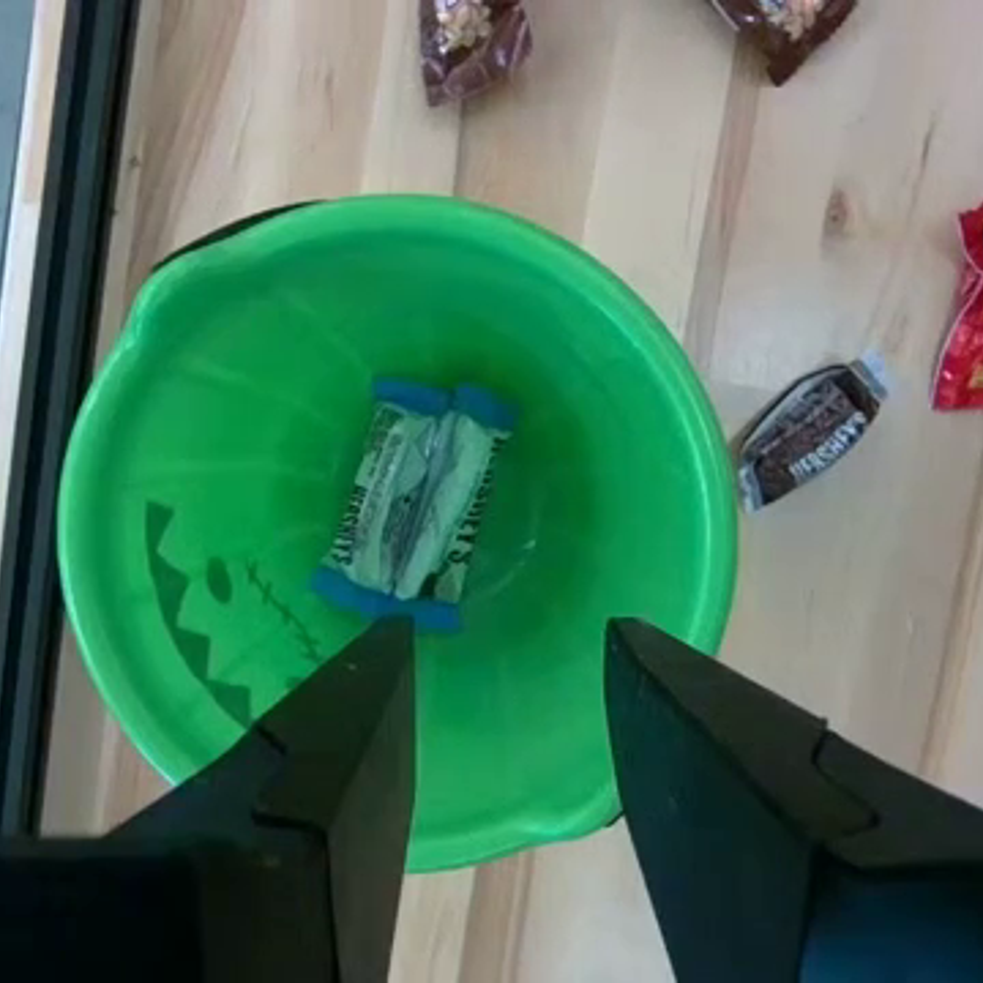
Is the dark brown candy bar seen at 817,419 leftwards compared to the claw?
No
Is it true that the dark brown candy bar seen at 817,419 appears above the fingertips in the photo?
Yes
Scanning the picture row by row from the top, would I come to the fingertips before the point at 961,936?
Yes
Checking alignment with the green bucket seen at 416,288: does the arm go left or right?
Left
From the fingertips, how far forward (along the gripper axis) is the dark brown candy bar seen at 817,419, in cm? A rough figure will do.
Roughly 22cm
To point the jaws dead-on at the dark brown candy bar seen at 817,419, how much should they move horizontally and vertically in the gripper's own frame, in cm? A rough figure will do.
13cm right / 3cm down
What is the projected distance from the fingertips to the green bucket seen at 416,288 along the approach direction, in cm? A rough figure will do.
Roughly 16cm
